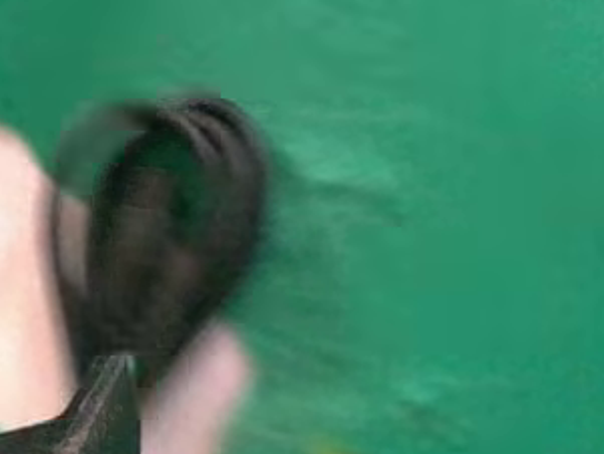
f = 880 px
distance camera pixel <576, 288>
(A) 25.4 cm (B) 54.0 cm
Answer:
(A)
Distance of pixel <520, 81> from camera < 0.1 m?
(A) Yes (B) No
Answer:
(B)
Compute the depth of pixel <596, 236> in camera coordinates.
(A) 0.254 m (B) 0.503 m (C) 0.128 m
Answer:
(A)
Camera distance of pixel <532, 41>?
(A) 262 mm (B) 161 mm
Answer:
(A)
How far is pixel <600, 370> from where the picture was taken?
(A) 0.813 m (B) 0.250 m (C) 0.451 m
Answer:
(B)
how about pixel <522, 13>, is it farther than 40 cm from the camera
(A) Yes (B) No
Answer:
(B)
